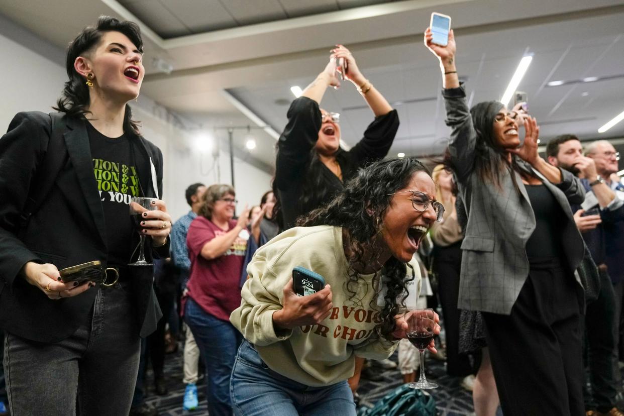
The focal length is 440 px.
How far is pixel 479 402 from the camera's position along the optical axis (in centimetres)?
214

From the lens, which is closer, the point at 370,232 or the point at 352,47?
the point at 370,232

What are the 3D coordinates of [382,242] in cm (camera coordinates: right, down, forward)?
(19, 9, 118)

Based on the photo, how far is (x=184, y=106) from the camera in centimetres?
685

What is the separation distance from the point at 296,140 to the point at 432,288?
2.88m

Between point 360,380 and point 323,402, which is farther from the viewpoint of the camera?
point 360,380

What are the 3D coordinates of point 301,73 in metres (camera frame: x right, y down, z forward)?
(-0.14, -1.72, 5.64)

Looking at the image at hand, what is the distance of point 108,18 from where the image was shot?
1.44 m

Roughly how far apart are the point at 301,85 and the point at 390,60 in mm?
1541

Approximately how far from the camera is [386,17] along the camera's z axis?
448 centimetres

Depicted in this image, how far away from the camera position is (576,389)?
177 cm

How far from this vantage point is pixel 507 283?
1800 millimetres

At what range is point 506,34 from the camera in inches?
191

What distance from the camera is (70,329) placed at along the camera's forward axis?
114 centimetres

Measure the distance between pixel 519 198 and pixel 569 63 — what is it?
5300 millimetres

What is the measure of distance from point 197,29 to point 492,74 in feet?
13.5

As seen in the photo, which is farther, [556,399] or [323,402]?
[556,399]

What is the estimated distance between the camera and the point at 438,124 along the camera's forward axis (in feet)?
28.6

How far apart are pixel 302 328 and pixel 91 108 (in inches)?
37.2

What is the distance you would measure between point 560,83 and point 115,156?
7.26m

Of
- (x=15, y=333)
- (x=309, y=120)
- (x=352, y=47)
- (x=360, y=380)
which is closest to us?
(x=15, y=333)

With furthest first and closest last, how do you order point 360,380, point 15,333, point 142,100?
point 142,100 > point 360,380 > point 15,333

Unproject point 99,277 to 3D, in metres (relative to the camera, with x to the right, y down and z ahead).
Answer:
(-0.50, 0.16, 1.04)
